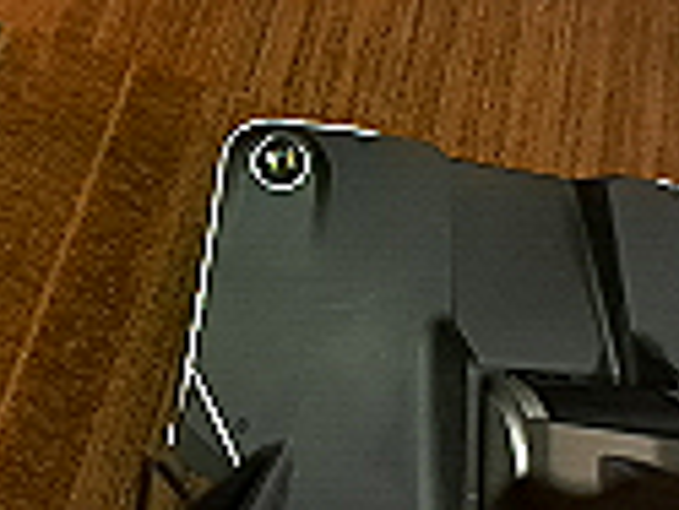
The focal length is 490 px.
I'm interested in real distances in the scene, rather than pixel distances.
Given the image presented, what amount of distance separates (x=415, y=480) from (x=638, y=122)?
31.48 inches

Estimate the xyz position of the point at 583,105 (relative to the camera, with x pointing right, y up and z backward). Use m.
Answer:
(0.421, 0.258, -0.830)

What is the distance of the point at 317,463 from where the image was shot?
0.385 metres

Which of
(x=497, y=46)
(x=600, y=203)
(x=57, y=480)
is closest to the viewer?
(x=600, y=203)

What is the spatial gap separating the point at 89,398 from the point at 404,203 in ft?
1.583

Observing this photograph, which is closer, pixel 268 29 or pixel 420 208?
pixel 420 208

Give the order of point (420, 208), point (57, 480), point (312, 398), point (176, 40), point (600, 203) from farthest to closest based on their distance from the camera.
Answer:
point (176, 40), point (57, 480), point (600, 203), point (420, 208), point (312, 398)

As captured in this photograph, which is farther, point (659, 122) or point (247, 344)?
point (659, 122)

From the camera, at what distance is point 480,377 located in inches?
15.23

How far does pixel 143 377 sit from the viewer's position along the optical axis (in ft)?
2.174

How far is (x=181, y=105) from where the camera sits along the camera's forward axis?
0.730 meters

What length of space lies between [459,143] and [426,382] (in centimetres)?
51.3

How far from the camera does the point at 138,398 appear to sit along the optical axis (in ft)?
2.155

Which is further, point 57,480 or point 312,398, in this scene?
point 57,480

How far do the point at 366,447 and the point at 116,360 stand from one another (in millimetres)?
413

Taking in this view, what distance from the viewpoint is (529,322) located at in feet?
1.616

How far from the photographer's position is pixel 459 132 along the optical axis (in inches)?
32.22

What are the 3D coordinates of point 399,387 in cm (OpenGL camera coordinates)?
(5.1, -11.2, -41.3)

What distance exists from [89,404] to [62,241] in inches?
8.56

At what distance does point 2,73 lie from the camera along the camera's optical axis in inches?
27.53

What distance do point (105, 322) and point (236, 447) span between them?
368mm

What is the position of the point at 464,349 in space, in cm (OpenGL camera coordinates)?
(10.7, -8.1, -41.7)

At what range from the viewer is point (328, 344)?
1.385 feet
